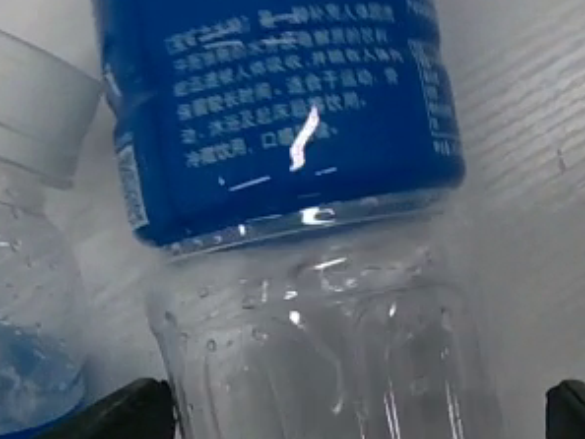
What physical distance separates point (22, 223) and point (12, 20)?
6.7 cm

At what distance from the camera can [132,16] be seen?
13.1 centimetres

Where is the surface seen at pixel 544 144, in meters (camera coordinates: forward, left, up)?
(0.175, -0.058, 0.017)

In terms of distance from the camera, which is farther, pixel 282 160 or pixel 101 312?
pixel 101 312

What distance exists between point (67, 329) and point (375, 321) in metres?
0.07

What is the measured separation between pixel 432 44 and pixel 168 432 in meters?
0.09

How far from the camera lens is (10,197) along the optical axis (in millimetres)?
154

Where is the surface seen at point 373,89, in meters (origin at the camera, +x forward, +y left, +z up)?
(0.125, -0.013, 0.020)

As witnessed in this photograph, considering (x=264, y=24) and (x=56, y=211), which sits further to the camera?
(x=56, y=211)

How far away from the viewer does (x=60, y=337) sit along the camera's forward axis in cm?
16.6

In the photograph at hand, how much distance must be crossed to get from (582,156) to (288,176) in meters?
0.09

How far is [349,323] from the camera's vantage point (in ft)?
0.47

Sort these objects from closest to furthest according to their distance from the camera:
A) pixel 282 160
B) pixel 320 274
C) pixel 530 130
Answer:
pixel 282 160 → pixel 320 274 → pixel 530 130

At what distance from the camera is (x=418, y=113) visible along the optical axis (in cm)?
12.8

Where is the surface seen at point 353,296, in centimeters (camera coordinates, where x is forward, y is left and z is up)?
(14.4, -1.2, -1.4)

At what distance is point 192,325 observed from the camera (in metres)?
0.15

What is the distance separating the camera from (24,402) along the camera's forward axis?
15.1 cm

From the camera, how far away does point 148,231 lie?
0.13 meters

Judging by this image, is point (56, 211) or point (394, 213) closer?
point (394, 213)

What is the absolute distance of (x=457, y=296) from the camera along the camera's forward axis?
16.1 cm

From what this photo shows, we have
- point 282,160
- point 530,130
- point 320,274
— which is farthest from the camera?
point 530,130

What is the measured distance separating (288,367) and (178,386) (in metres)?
0.02
